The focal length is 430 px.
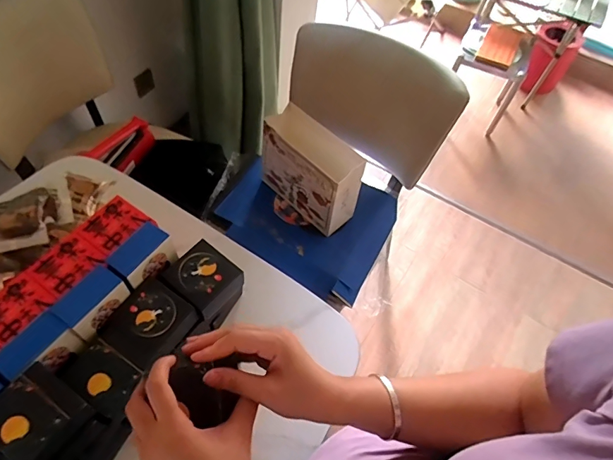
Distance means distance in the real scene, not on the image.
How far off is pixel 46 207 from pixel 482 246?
4.757 ft

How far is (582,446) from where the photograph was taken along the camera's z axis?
0.242 m

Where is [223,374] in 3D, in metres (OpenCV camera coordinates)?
(-0.074, 0.128, 0.369)

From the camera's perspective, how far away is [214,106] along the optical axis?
151.7cm

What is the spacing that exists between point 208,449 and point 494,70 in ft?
6.022

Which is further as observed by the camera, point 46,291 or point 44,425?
point 46,291

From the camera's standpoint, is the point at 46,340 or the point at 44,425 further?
the point at 46,340

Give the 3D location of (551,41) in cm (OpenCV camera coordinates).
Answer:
(99.3, -76.7, 185.1)

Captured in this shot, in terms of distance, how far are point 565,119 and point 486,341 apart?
1.129 meters

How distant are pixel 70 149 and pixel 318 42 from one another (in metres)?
0.782

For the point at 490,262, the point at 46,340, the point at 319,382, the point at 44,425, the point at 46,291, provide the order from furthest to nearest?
the point at 490,262, the point at 46,291, the point at 46,340, the point at 44,425, the point at 319,382

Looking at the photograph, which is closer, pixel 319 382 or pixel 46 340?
pixel 319 382

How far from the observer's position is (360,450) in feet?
1.572

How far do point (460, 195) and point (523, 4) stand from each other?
791mm

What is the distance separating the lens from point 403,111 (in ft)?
3.514

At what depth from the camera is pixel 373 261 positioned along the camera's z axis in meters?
1.144

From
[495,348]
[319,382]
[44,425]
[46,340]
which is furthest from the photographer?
[495,348]

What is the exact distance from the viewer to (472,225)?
1.676 meters

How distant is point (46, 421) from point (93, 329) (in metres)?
0.130

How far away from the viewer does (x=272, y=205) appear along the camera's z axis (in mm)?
1168

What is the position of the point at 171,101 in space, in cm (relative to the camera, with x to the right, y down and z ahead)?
(-55.4, -52.3, 173.9)

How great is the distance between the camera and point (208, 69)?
143.7 centimetres

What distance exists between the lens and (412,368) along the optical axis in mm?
1432
